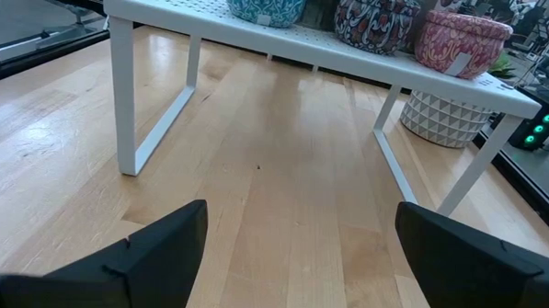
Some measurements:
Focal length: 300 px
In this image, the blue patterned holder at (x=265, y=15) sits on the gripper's left.
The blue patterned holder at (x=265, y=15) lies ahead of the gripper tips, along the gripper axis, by 14 centimetres.
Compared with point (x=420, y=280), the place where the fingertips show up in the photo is higher.
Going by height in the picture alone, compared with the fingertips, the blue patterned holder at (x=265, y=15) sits higher.
